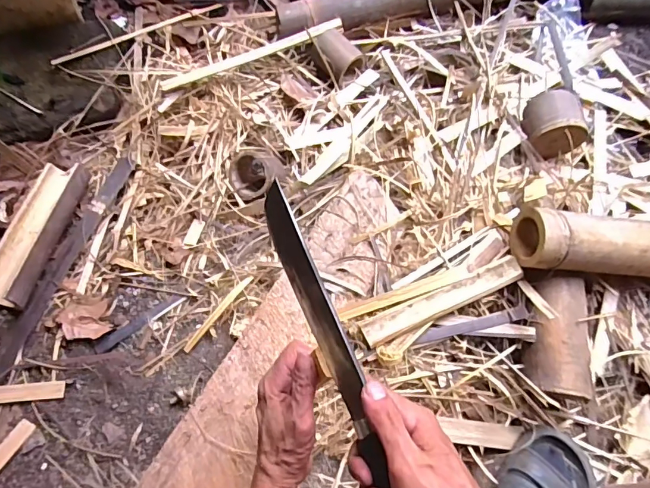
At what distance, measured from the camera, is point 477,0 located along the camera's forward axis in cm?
83.3

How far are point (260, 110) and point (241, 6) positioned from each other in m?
0.275

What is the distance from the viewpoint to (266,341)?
590 millimetres

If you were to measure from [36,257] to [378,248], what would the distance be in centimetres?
50.0

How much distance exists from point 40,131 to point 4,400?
1.398 feet

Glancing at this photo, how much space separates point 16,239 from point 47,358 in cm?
19.6

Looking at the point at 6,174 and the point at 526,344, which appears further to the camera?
the point at 6,174

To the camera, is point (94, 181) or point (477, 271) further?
point (94, 181)

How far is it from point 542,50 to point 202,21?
65.1 cm

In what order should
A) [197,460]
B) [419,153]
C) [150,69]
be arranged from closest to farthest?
[197,460]
[419,153]
[150,69]

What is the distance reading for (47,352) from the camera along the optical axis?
626 mm

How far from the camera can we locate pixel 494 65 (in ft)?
2.580

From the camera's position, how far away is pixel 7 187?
0.743 meters

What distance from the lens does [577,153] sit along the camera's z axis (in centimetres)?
75.1

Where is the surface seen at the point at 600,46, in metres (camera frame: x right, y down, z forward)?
(0.478, -0.342, 0.770)

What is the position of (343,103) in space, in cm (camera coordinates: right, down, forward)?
(3.3, -24.9, 78.4)

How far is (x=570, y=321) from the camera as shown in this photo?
1.917ft

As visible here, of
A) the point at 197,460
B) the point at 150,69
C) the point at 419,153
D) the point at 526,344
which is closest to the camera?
the point at 197,460

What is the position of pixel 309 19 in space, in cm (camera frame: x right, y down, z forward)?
(-2.8, -41.4, 82.0)

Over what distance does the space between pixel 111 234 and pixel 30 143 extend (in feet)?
0.722

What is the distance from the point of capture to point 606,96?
784mm

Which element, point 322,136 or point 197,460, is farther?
point 322,136

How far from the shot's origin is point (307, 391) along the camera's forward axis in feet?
1.211
